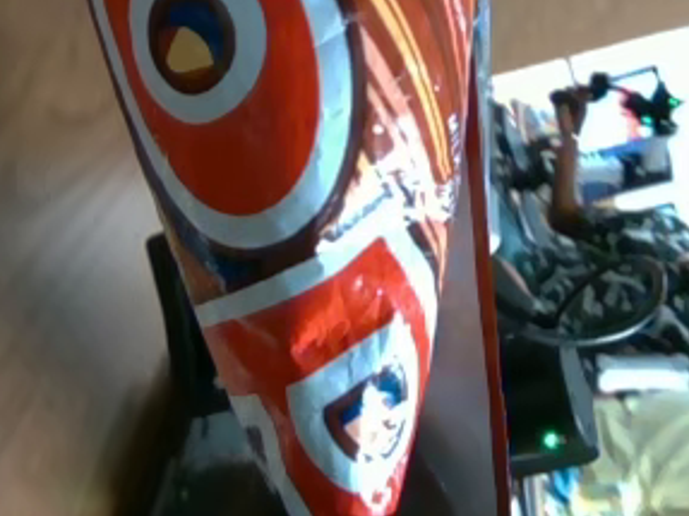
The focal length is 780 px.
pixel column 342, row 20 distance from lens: 5.9 cm.
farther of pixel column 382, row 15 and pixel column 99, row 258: Pixel column 99, row 258.
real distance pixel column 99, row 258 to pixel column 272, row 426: 47.5 cm.
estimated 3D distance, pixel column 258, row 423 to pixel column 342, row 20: 3.4 cm.
